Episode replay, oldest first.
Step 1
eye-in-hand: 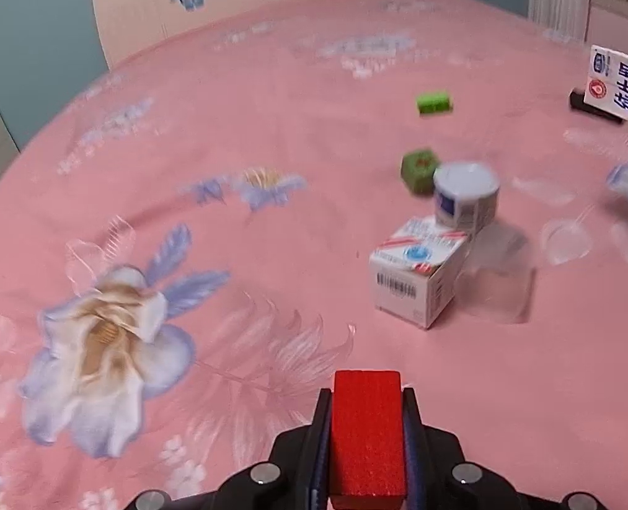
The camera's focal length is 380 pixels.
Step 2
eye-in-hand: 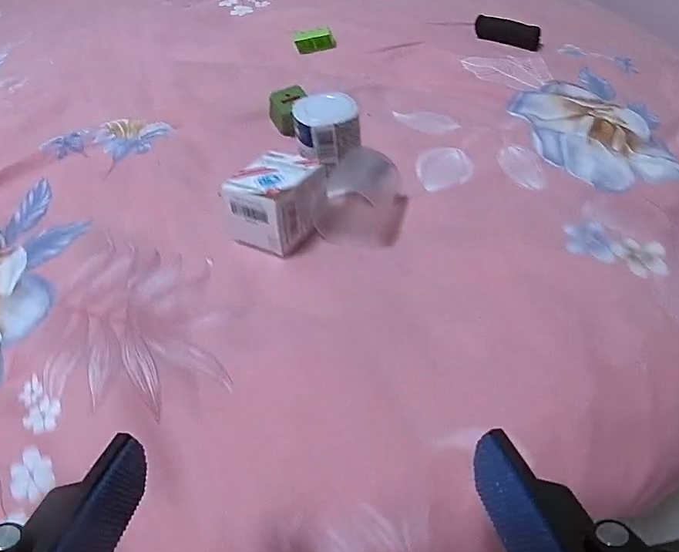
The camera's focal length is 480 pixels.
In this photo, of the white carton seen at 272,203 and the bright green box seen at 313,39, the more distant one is the bright green box.
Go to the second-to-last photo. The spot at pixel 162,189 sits 17.4 in from the camera.
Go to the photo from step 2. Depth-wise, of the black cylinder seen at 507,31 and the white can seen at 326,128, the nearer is the white can.
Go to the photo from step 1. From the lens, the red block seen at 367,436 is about 3.7 in away.
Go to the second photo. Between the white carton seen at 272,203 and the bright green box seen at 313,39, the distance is 13.1 in.
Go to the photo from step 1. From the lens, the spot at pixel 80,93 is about 53.6 in away.
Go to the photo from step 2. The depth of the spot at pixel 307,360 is 9.5 in.
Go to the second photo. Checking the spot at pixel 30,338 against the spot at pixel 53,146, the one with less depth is the spot at pixel 30,338.
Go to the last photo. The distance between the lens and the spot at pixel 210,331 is 10.4 in.
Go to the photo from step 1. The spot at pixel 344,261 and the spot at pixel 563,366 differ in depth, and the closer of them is the spot at pixel 563,366.
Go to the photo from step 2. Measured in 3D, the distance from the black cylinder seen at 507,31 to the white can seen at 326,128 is 14.9 in.
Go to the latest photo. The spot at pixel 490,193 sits 13.3 in from the camera.
